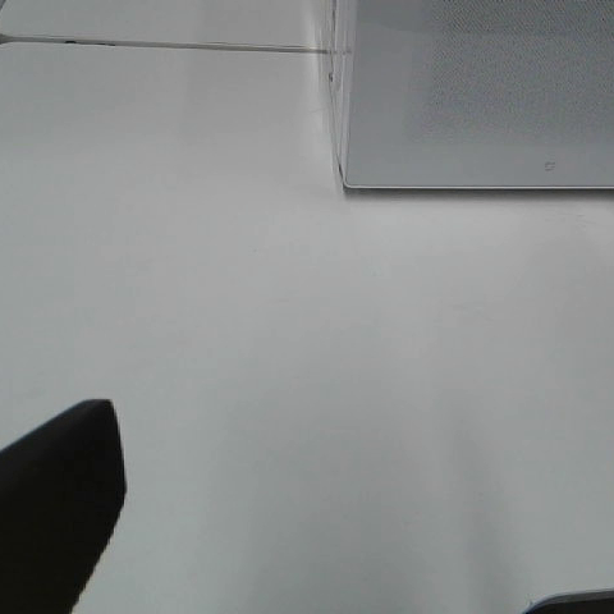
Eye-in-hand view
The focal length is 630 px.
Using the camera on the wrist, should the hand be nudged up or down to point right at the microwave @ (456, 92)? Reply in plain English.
Direction: up.

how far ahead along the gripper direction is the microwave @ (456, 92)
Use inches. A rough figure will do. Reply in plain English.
The microwave @ (456, 92): 15 inches.

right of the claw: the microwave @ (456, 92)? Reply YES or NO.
YES

